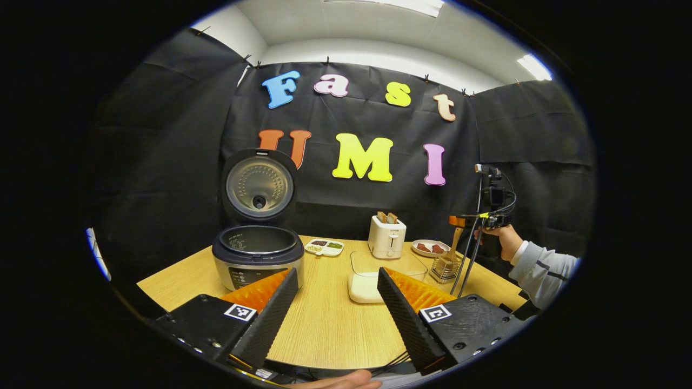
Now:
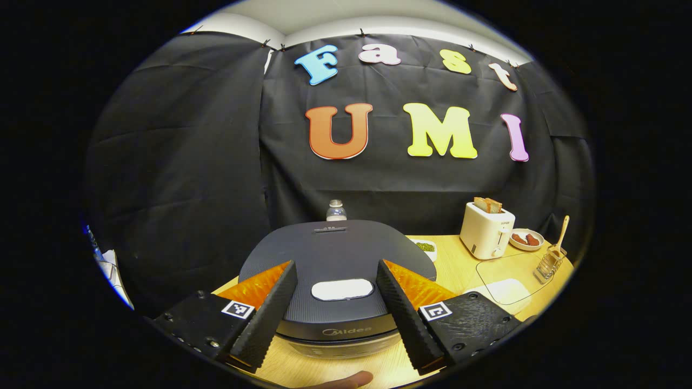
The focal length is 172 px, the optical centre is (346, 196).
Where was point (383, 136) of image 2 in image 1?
[315, 159]
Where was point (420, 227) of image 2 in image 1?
[337, 232]
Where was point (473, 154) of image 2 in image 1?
[388, 178]
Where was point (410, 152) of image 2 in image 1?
[333, 174]
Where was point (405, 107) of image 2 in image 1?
[337, 136]
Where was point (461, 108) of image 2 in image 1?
[387, 139]
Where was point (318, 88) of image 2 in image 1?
[273, 112]
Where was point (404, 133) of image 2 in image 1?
[332, 158]
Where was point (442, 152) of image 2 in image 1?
[360, 175]
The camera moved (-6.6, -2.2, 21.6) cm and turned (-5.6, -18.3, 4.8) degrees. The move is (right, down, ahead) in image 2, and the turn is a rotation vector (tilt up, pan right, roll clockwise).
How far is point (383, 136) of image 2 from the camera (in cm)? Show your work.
In image 1: (315, 159)
Lens distortion: too large to triangulate
Depth by eye ≈ 70.8 cm
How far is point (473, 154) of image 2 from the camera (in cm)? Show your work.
In image 1: (388, 178)
Lens distortion: too large to triangulate
Depth by eye ≈ 62.0 cm
